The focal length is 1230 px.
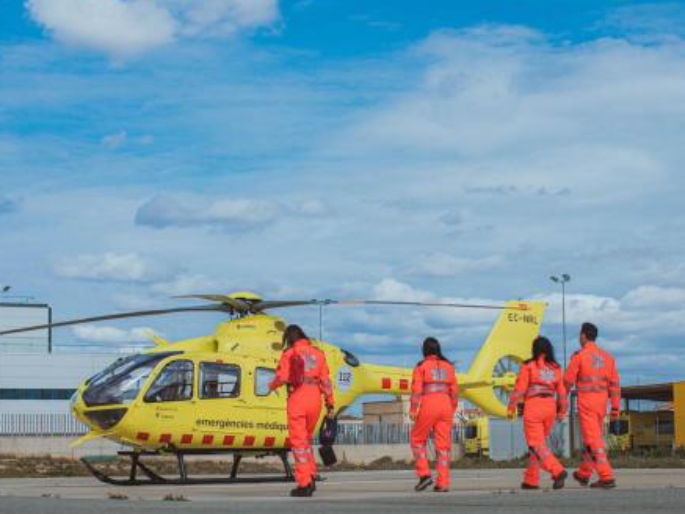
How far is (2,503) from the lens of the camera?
40.0 ft

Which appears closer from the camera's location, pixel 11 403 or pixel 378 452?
pixel 378 452

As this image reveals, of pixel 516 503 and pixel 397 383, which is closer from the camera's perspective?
pixel 516 503

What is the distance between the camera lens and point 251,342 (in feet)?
68.2

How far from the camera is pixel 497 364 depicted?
2680cm

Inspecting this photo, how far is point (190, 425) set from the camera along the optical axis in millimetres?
19626

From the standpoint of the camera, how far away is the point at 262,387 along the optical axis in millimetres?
20533

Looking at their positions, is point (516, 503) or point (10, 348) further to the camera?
point (10, 348)

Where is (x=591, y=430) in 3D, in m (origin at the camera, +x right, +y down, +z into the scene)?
(3.02, 2.10, 14.94)

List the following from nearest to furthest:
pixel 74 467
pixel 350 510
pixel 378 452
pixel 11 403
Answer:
pixel 350 510
pixel 74 467
pixel 378 452
pixel 11 403

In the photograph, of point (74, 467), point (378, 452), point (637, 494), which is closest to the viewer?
point (637, 494)

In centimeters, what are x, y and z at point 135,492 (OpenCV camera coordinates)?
(-275, 314, 1629)

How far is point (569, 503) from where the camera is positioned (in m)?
11.5

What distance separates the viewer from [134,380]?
63.5 feet

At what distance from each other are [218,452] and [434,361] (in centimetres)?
599

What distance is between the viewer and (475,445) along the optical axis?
49.8 metres

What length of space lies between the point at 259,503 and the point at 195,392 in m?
7.62

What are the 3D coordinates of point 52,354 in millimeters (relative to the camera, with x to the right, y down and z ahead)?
(-16468, 5567, 69597)

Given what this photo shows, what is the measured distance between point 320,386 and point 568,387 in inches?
134

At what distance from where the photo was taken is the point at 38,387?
227 feet

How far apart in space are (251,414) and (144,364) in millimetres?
2054

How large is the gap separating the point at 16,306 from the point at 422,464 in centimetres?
6776

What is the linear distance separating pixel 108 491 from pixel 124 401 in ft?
7.73
